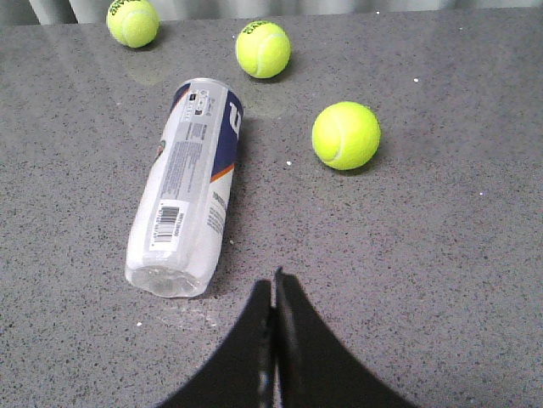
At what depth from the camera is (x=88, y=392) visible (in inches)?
12.30

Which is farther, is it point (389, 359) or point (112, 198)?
point (112, 198)

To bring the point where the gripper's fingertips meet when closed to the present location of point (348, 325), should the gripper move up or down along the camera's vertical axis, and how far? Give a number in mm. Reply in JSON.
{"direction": "down", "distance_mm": 71}

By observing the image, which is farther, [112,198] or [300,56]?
[300,56]

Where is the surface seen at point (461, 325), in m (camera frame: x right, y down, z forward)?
(0.149, 0.101, 0.326)

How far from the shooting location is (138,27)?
1.855ft

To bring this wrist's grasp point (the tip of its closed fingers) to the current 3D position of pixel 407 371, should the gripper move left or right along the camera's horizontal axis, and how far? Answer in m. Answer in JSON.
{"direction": "right", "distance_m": 0.098}

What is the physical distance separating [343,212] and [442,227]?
0.294 feet

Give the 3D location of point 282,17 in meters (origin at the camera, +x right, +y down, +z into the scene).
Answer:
(0.022, -0.270, 0.644)

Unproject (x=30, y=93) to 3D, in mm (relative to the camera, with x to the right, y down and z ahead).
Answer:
(-316, -132, 557)

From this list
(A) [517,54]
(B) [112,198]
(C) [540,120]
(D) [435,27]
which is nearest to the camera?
(B) [112,198]

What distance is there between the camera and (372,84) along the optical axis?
525 mm

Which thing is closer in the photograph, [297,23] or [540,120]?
[540,120]

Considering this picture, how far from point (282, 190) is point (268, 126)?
0.100 m

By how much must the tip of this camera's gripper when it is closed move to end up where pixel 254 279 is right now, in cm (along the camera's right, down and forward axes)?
(-1.5, 4.2, 24.6)

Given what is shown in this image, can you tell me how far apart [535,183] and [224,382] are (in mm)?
434

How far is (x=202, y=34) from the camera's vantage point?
2.057 feet

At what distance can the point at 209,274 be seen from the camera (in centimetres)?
32.6

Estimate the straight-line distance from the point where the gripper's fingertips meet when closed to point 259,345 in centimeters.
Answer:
3.7

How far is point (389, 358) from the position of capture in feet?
1.031

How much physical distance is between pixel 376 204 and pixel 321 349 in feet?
1.118

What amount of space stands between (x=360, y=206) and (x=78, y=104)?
378 millimetres

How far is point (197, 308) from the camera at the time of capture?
13.76 inches

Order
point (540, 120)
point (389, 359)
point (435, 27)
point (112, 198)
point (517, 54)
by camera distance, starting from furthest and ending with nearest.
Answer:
1. point (435, 27)
2. point (517, 54)
3. point (540, 120)
4. point (112, 198)
5. point (389, 359)

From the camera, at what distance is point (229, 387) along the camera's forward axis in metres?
0.067

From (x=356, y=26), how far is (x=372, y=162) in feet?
0.901

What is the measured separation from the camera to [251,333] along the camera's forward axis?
0.276 feet
